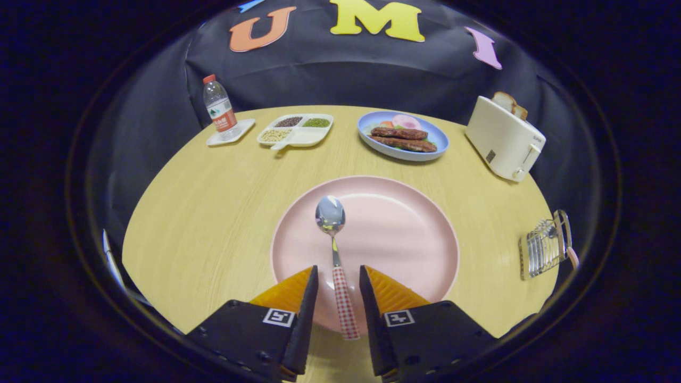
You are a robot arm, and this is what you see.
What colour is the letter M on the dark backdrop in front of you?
Yellow.
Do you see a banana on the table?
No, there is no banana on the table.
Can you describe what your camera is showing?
My gripper is over a round wooden table set with a spoon on a pink plate, a bowl of food, a divided dish, a water bottle, a toaster with bread and a wire rack, with colourful letters on a dark backdrop behind.
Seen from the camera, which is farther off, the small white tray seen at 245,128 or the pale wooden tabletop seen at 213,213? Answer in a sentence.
Between the small white tray seen at 245,128 and the pale wooden tabletop seen at 213,213, the more distant from the lens is the small white tray.
